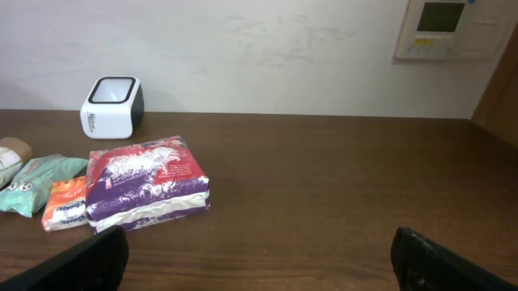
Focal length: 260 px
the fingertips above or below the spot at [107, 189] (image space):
below
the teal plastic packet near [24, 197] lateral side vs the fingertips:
left
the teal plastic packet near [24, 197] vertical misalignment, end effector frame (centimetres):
11.0 down
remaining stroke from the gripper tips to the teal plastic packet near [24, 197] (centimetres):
17.4
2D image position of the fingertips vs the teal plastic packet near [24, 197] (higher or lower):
lower
